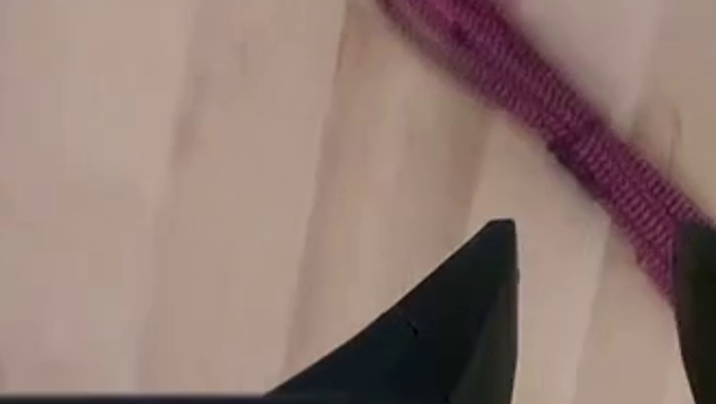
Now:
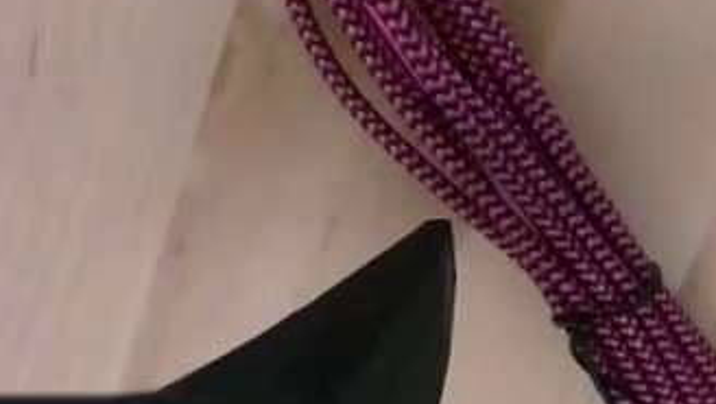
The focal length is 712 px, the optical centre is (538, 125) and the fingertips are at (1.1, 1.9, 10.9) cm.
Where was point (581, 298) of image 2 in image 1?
[564, 133]
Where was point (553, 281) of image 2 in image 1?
[546, 125]
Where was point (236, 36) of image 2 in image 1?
[348, 23]
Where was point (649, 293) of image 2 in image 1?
[605, 127]
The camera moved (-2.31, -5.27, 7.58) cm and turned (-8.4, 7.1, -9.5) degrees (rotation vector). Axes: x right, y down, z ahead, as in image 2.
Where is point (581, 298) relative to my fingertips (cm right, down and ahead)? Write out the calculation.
In image 1: (564, 133)
Lens distortion: small
Without the rotation = (564, 133) rotated by (8.4, -7.1, 9.5) degrees = (483, 25)
Shift in y = 25 - 298 = -273 px
Pixels from centre = 25 - 125 = -100 px
Depth = (focal length * move down - pixels from centre * move ahead) / shift = (712 * (-5.27) - (-100) * 7.58) / (-273) = (-3752.24 - (-758)) / (-273) = -2994.24 / (-273) = 11.0 cm
Right of the camera = (x - centre x) * depth / focal length = (581 - 538) * 11.0 / 712 = 0.7 cm
Down from the camera = (y - centre y) * depth / focal length = (298 - 125) * 11.0 / 712 = 2.7 cm
From the fingertips = (right, down, depth) - fingertips = (0.7, 2.7, 11.0) - (1.1, 1.9, 10.9) = (-0.4, 0.8, 0.1) cm
Between the fingers? yes
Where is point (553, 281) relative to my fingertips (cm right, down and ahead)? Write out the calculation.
In image 1: (546, 125)
Lens distortion: small
Without the rotation = (546, 125) rotated by (8.4, -7.1, 9.5) degrees = (466, 14)
Shift in y = 14 - 281 = -267 px
Pixels from centre = 14 - 125 = -111 px
Depth = (focal length * move down - pixels from centre * move ahead) / shift = (712 * (-5.27) - (-111) * 7.58) / (-267) = (-3752.24 - (-841.38)) / (-267) = -2910.86 / (-267) = 10.9 cm
Right of the camera = (x - centre x) * depth / focal length = (553 - 538) * 10.9 / 712 = 0.2 cm
Down from the camera = (y - centre y) * depth / focal length = (281 - 125) * 10.9 / 712 = 2.4 cm
From the fingertips = (right, down, depth) - fingertips = (0.2, 2.4, 10.9) - (1.1, 1.9, 10.9) = (-0.9, 0.5, 0.0) cm
Between the fingers? yes
